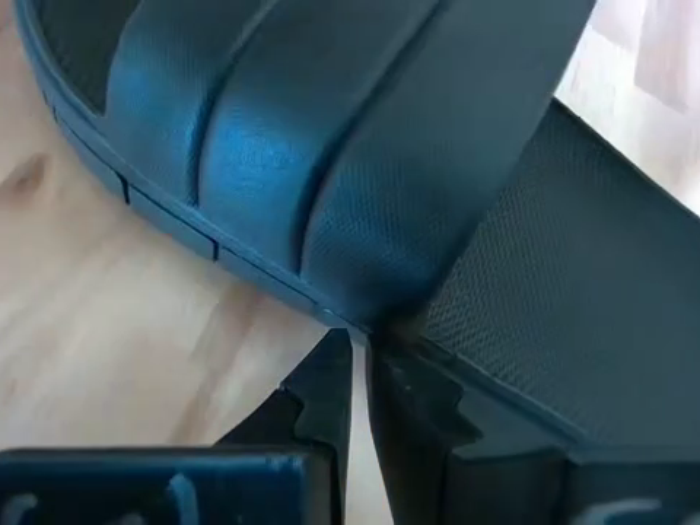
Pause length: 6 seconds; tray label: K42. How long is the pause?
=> The pause is 6 seconds long.
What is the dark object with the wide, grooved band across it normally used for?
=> It is worn on the foot for casual walking.
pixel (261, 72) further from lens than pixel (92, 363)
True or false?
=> False
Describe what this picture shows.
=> A dark slide sandal with a wide grooved strap rests on a pale wooden surface, with black gripper fingers close to its edge.
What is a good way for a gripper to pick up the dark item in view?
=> Grip an edge firmly, then lift slowly.
